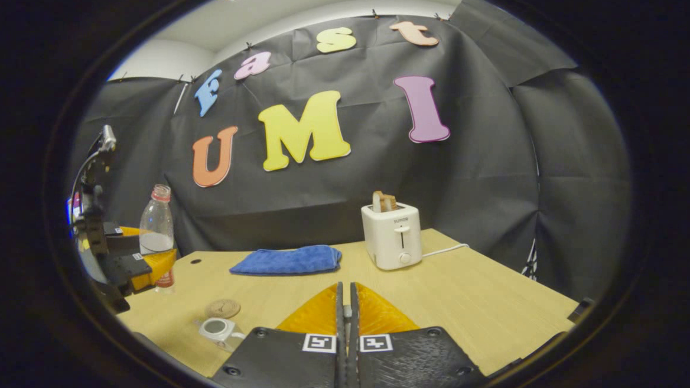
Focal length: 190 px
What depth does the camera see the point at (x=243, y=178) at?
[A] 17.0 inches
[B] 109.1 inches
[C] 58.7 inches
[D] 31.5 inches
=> D
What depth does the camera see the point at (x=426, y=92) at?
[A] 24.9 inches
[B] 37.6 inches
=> A
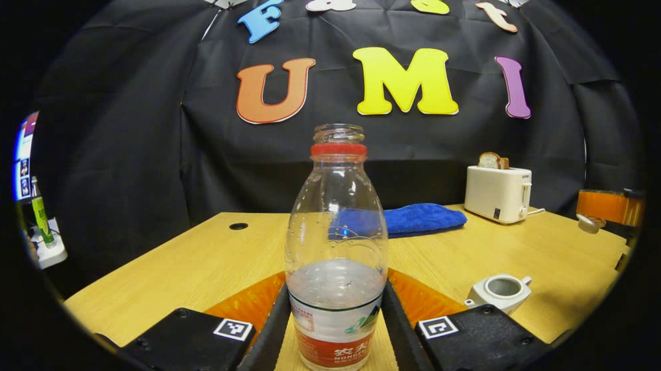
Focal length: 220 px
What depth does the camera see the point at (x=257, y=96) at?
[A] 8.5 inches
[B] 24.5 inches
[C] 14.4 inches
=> B
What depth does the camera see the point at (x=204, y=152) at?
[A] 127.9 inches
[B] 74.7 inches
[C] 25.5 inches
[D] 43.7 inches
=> C
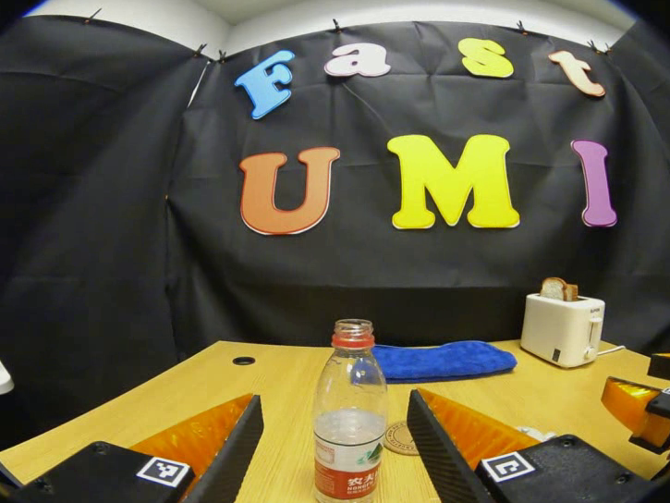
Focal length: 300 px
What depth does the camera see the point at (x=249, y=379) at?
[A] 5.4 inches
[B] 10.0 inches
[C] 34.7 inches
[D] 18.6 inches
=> D
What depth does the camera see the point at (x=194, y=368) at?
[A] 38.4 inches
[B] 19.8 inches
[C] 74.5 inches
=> B
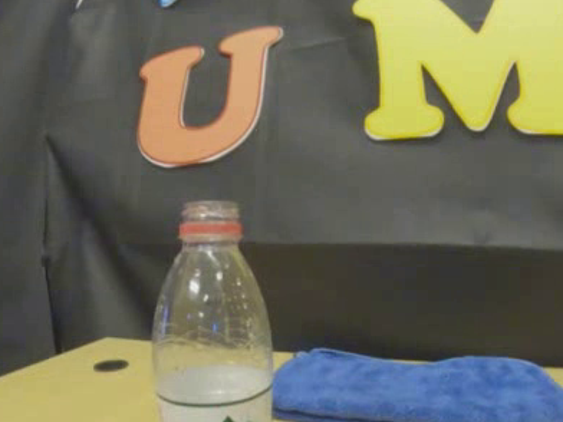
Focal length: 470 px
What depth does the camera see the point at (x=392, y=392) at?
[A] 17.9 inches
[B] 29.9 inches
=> A
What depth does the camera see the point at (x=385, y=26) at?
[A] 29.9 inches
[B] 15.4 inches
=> A
